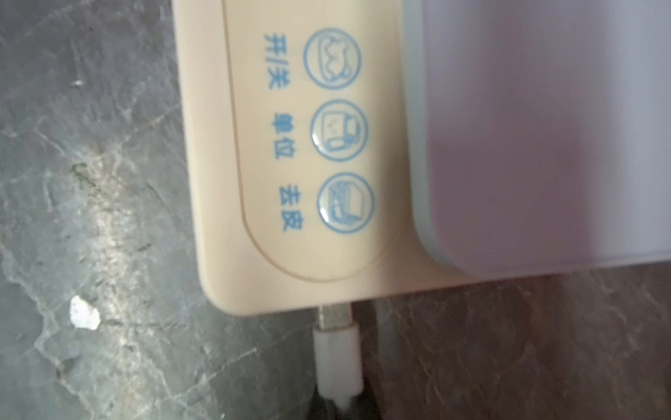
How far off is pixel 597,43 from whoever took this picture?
~7.7 cm.

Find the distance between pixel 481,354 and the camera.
~10.6 cm.

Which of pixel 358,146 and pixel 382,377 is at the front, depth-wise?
Pixel 358,146.

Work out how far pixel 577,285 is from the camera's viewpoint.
~11.0 cm.

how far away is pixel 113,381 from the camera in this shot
~9.0 cm.

